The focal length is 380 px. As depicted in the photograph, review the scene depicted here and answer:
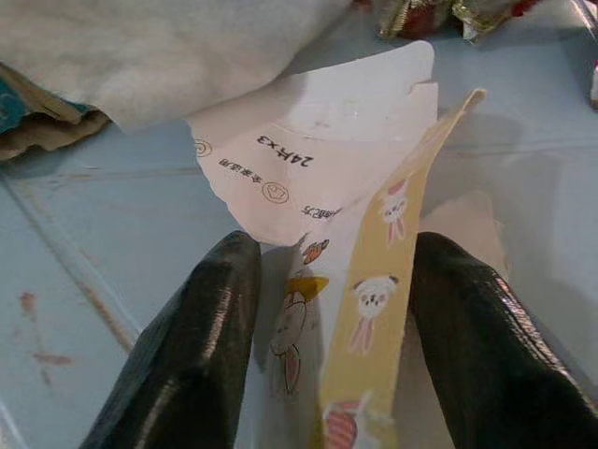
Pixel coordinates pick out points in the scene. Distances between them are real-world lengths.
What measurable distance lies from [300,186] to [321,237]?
0.95 inches

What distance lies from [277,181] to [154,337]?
71mm

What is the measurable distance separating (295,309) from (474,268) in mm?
46

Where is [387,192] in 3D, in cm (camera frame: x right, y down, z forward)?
(2.2, -0.8, 9.4)

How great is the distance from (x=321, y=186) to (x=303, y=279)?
3.6 cm

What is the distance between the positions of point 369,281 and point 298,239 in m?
0.04

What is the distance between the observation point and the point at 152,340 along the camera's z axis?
6.7 centimetres

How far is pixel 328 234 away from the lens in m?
0.11

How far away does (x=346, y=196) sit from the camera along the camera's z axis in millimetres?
117

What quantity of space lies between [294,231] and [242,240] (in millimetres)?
26

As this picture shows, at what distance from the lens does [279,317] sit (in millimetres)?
95

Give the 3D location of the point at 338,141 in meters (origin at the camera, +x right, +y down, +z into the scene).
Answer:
(0.014, -0.029, 0.132)

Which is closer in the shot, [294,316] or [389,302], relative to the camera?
[389,302]

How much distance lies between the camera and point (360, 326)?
0.241 ft

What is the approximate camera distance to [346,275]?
0.285 feet

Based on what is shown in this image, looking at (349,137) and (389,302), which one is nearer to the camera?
(389,302)

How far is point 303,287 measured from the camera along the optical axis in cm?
9.9

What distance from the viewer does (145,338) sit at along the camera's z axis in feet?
0.22

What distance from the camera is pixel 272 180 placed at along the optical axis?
12.7cm

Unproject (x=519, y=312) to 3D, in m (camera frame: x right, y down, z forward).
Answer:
(0.038, 0.015, 0.063)
